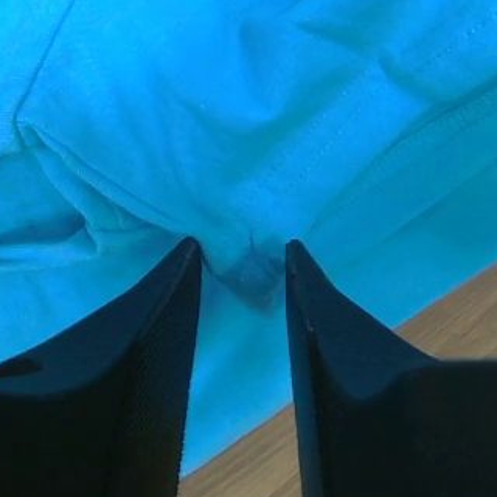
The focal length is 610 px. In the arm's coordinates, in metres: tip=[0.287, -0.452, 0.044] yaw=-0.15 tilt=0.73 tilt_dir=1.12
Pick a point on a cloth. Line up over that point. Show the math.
Cloth: pixel (79, 33)
Spot straight below the gripper: (233, 245)
Gap right in the picture ≈ -0.034 m
Gap up in the picture ≈ 0.052 m
Picture right, in the arm's axes = (cos(yaw), sin(yaw)) = (cos(-0.15), sin(-0.15)) = (0.989, -0.149)
Picture up, in the arm's axes = (-sin(yaw), cos(yaw)) = (0.149, 0.989)
Move = gap right × picture right + gap up × picture up = -0.034 × (0.989, -0.149) + 0.052 × (0.149, 0.989) = (-0.026, 0.056) m
Goal = tip + move = (0.287, -0.452) + (-0.026, 0.056) = (0.261, -0.396) m
Distance to move = √((-0.026)² + 0.056²) = 0.062 m
Lined up already (within 0.02 m)? 0.062 ≥ 0.02, so no
